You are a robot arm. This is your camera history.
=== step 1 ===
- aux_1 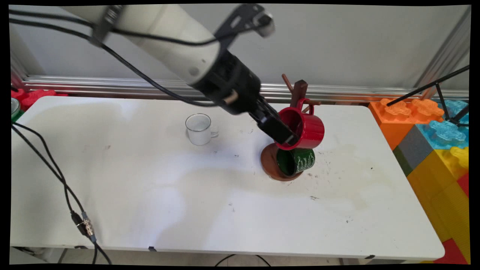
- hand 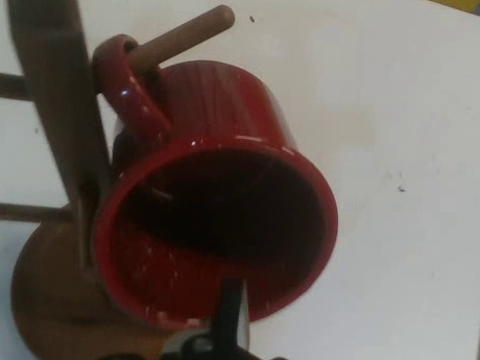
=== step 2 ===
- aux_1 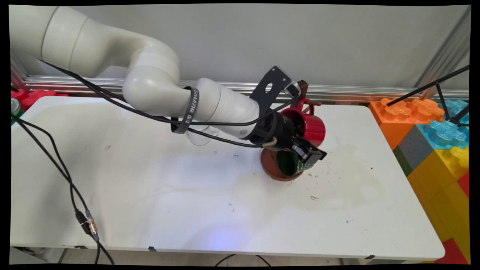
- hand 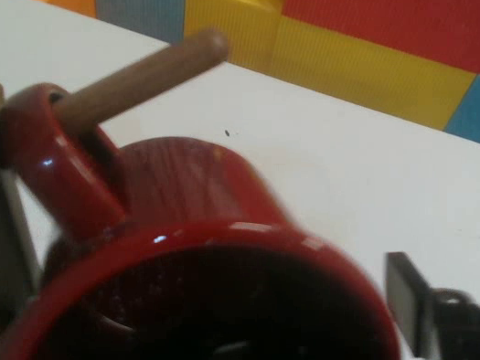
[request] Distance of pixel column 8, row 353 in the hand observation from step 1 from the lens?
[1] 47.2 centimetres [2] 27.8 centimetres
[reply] 1
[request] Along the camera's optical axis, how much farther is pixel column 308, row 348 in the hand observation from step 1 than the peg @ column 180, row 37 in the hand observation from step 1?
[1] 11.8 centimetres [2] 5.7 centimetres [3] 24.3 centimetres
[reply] 3
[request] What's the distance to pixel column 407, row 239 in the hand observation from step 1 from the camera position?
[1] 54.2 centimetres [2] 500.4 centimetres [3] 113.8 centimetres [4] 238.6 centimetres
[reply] 1
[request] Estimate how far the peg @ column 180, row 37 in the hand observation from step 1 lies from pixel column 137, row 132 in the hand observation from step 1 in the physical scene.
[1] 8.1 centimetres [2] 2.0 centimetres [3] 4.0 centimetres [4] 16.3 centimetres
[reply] 3
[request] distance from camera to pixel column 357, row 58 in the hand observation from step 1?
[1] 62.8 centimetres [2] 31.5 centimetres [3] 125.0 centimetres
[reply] 1
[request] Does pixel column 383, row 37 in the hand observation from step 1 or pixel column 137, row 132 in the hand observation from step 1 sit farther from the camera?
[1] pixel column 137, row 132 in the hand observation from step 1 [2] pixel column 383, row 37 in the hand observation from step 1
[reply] 2
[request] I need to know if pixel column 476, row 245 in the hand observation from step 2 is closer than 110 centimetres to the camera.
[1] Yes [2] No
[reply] 1
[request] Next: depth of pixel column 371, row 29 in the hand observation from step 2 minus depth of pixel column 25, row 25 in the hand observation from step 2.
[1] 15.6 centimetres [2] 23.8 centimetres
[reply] 2
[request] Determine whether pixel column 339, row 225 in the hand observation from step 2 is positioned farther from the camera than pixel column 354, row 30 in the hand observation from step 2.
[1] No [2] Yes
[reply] 1
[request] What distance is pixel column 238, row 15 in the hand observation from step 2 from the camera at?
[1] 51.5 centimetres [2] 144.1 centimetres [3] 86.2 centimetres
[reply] 3
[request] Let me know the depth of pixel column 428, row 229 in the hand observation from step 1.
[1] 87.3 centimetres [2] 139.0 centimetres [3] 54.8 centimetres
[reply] 3
